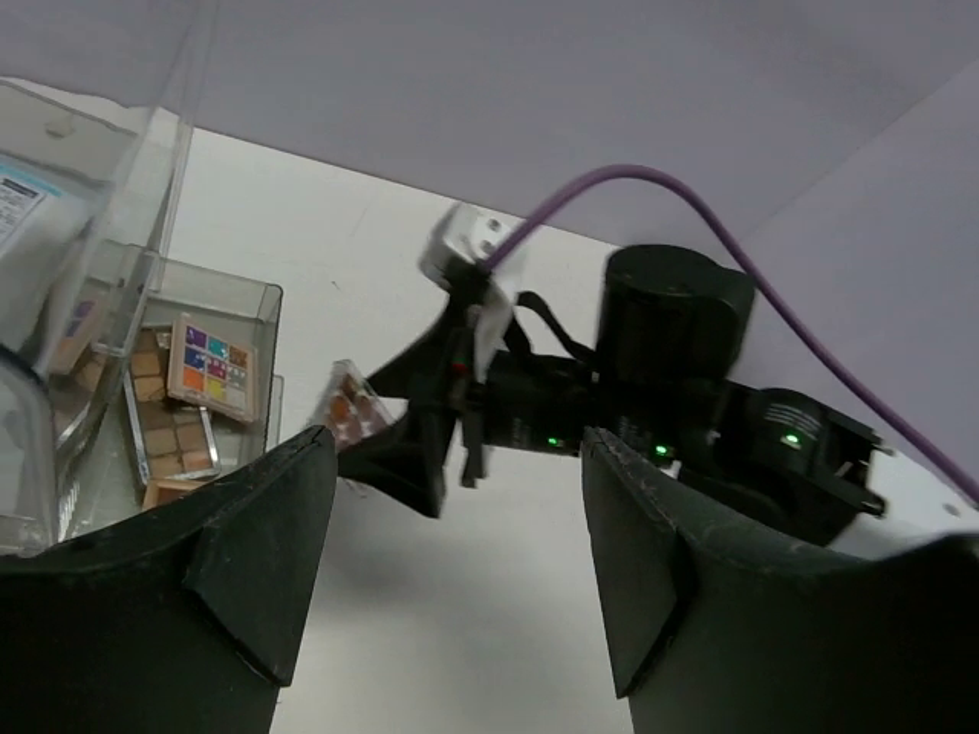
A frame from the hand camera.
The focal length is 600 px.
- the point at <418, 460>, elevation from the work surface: 19.5cm
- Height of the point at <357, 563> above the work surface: 0.0cm
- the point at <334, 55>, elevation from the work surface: 12.7cm
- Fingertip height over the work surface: 34.6cm
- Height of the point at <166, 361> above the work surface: 2.7cm
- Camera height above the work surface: 46.5cm
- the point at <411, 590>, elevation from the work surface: 0.0cm
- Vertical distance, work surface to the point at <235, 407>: 2.7cm
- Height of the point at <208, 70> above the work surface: 6.5cm
